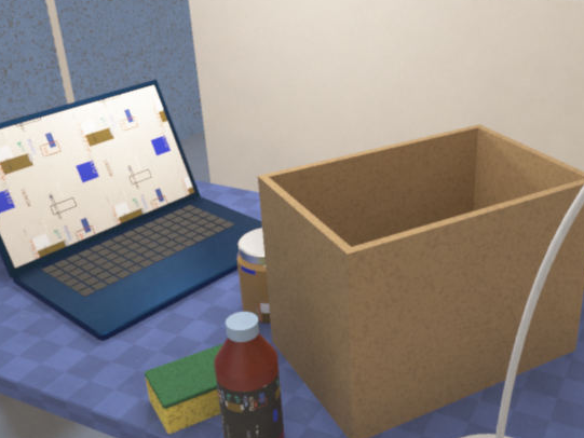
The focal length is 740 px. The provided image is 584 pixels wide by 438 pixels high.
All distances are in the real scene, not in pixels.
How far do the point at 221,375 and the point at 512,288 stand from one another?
308 millimetres

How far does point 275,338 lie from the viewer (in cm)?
88.3

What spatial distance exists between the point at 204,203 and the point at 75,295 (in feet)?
0.989

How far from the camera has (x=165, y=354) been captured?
0.892 m

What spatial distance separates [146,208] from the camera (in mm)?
1198

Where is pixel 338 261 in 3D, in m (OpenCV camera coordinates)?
(0.042, 0.038, 0.658)

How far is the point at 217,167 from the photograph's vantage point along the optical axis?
1.749 meters

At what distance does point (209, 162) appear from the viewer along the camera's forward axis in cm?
175.4

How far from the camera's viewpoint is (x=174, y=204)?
123.2cm

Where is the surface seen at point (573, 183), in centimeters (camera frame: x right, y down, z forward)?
(28.8, -3.6, 73.6)

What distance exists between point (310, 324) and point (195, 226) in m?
0.444

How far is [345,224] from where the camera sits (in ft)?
2.845

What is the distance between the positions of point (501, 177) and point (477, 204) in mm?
68

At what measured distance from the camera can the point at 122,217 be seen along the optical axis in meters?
1.171

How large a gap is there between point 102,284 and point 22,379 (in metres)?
0.187

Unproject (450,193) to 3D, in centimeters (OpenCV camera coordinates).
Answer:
(20.0, -3.2, 92.0)

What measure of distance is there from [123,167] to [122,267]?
19.1cm

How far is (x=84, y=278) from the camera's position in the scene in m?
1.038
